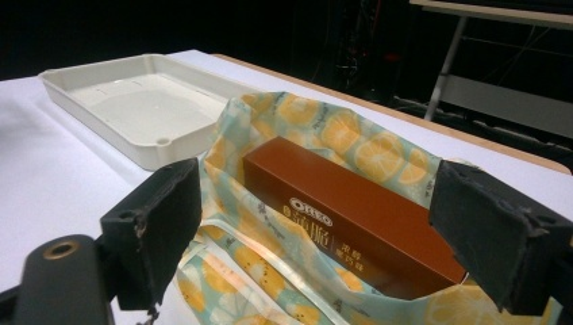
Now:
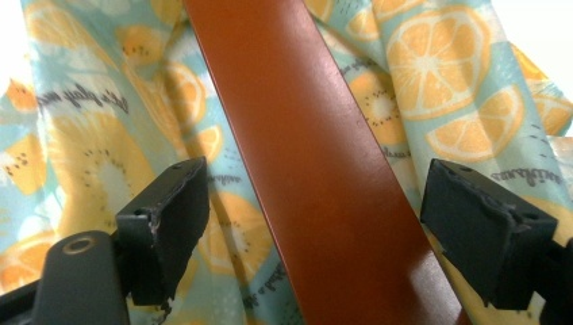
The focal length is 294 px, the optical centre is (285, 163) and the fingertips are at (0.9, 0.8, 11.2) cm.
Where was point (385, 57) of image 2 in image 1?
[355, 166]
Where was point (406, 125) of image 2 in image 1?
[385, 184]
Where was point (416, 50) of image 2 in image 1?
[369, 155]
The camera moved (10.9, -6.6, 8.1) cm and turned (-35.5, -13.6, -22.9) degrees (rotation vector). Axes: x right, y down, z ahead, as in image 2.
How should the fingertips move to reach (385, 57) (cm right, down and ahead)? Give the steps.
Match in image 1: (355, 166)
Lens distortion: small
With the camera's turn undone = (355, 166) rotated by (35.5, 13.6, 22.9) degrees = (491, 9)
Disparity in x = 491 - 385 = 106 px
Pixels from centre = 491 - 285 = 206 px
Depth = (focal length × move right - pixels from centre × move ahead) / disparity = (294 × 10.9 - 206 × 8.1) / 106 = (3204.6 - 1668.6) / 106 = 1536 / 106 = 14.5 cm
Right of the camera = (x - centre x) × depth / focal length = (385 - 285) × 14.5 / 294 = 4.9 cm
Down from the camera = (y - centre y) × depth / focal length = (57 - 163) × 14.5 / 294 = -5.2 cm
From the fingertips = (right, down, depth) - fingertips = (4.9, -5.2, 14.5) - (0.9, 0.8, 11.2) = (4.0, -6.0, 3.3) cm
Would closing now pinch that exact spot? no
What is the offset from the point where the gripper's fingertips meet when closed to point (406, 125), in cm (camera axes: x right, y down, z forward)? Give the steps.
Match in image 1: (385, 184)
Lens distortion: small
With the camera's turn undone = (385, 184) rotated by (35.5, 13.6, 22.9) degrees = (511, 47)
Disparity in x = 511 - 406 = 105 px
Pixels from centre = 511 - 285 = 226 px
Depth = (focal length × move right - pixels from centre × move ahead) / disparity = (294 × 10.9 - 226 × 8.1) / 105 = (3204.6 - 1830.6) / 105 = 1374 / 105 = 13.1 cm
Right of the camera = (x - centre x) × depth / focal length = (406 - 285) × 13.1 / 294 = 5.4 cm
Down from the camera = (y - centre y) × depth / focal length = (125 - 163) × 13.1 / 294 = -1.7 cm
From the fingertips = (right, down, depth) - fingertips = (5.4, -1.7, 13.1) - (0.9, 0.8, 11.2) = (4.5, -2.5, 1.9) cm
Would closing now pinch that exact spot? no
